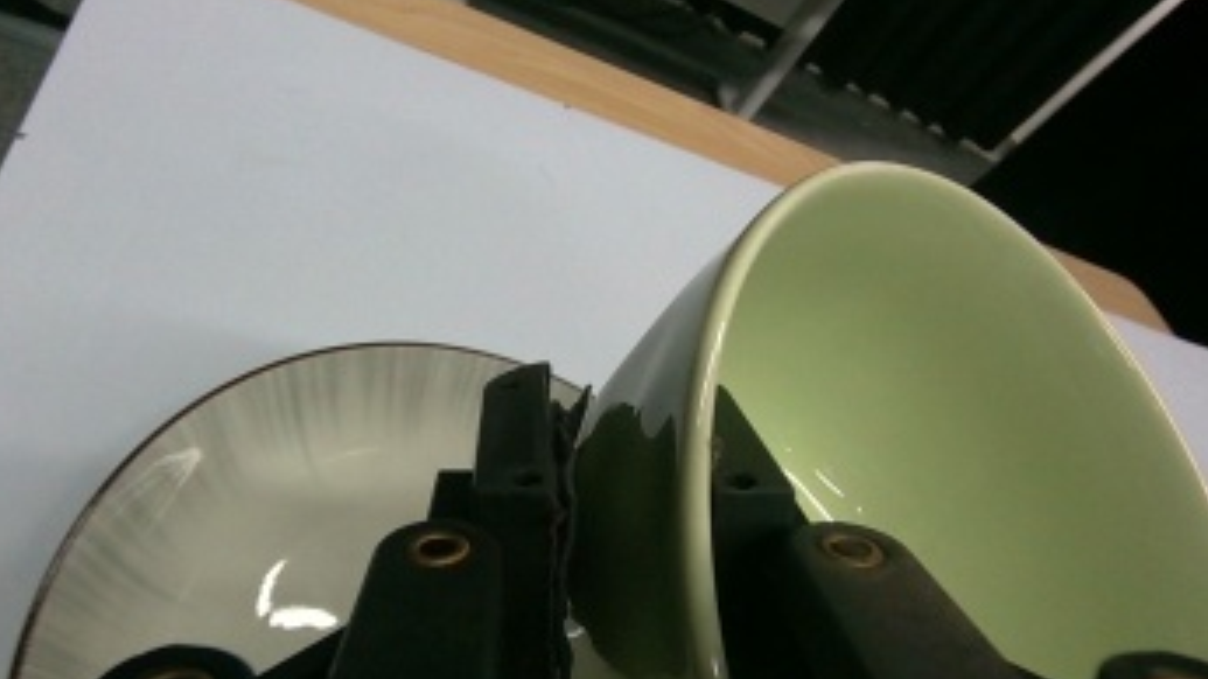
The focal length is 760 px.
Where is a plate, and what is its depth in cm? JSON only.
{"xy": [225, 533], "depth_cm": 17.9}
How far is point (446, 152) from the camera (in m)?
0.31
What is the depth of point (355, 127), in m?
0.30
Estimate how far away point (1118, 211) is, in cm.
124.8
